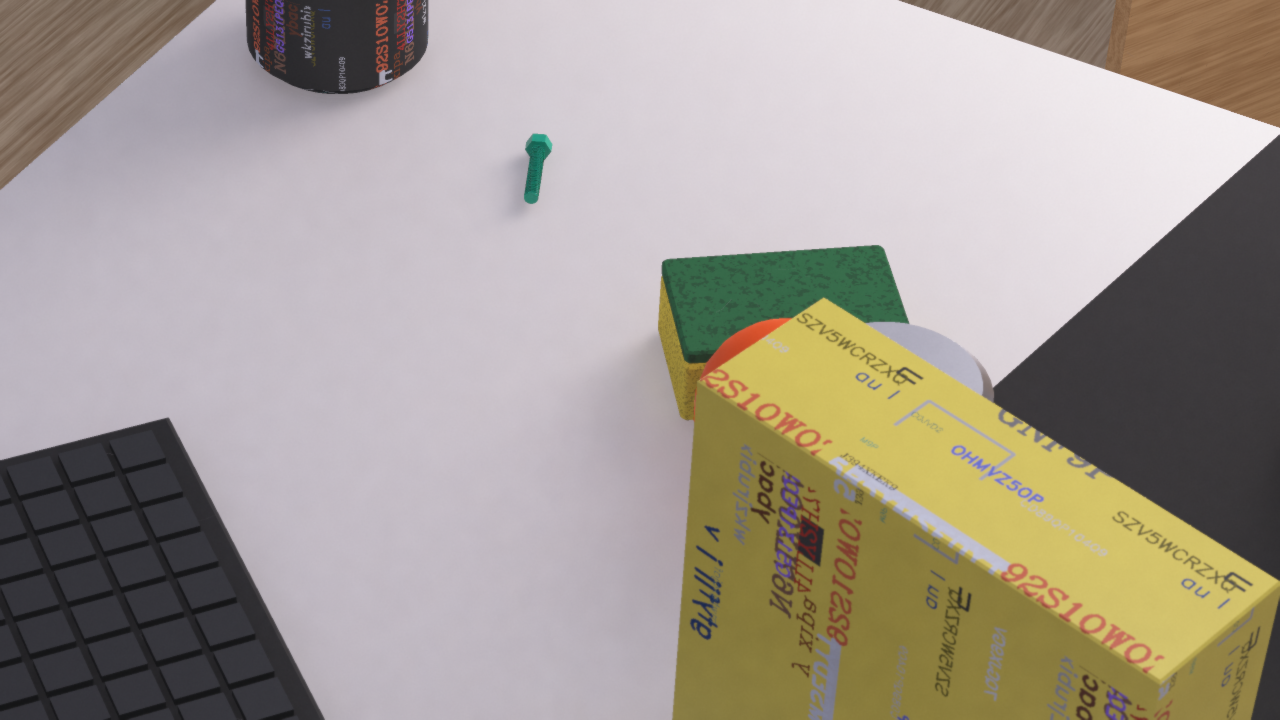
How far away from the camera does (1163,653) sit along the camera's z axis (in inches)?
35.69

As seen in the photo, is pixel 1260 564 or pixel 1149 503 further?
pixel 1260 564

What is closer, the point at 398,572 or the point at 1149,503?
the point at 1149,503

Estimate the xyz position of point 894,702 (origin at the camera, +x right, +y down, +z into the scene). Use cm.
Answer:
(7.3, 9.9, 98.6)

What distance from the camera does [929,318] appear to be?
1.332 m

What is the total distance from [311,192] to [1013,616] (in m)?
0.521

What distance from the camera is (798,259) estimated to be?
130.0 centimetres

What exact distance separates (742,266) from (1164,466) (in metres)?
0.174

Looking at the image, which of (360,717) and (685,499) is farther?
(685,499)

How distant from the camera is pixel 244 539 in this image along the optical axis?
122.1cm

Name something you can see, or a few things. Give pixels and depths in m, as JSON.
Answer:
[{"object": "bolt", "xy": [537, 156], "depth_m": 1.387}]

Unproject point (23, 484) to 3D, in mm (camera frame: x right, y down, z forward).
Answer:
(-218, 44, 1213)

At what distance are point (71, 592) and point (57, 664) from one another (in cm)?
3.4

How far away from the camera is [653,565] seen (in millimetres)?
1221

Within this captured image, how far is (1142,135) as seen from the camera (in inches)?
56.24

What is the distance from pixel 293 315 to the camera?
1316 millimetres

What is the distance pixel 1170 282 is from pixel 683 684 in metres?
0.377

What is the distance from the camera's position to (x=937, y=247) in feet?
4.480
